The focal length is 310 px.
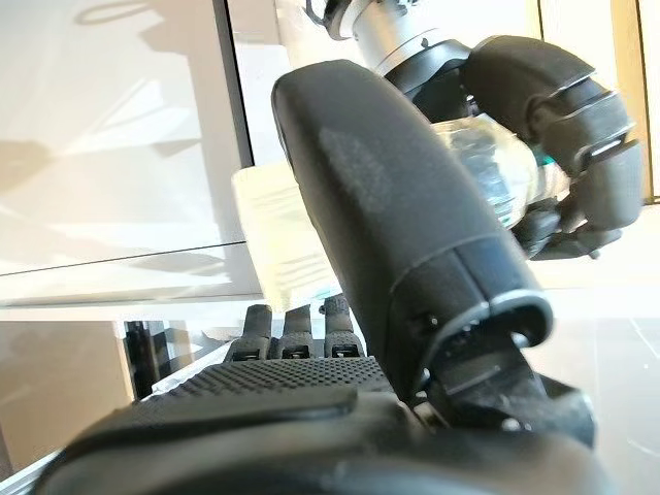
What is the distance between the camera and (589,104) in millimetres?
116

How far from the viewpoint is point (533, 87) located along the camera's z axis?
13.7 cm

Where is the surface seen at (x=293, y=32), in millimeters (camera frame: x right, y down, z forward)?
(-29, -187, 281)

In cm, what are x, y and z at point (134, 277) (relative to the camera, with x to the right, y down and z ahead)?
(-23.8, 4.4, 39.3)

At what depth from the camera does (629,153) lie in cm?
11.4

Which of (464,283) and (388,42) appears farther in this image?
(388,42)

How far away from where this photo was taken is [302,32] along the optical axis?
0.928 ft

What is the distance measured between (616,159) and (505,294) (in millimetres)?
108

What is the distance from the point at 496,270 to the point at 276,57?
0.868 feet

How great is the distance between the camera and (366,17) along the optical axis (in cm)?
19.7

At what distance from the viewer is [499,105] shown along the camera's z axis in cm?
16.3

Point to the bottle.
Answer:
(284, 236)

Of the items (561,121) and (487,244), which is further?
(561,121)

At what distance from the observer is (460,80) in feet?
0.62

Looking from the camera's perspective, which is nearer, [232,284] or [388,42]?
[388,42]

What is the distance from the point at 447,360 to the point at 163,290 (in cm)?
38.1

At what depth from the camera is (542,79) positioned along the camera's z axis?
13.2cm

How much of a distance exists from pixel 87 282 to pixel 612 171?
1.830 ft
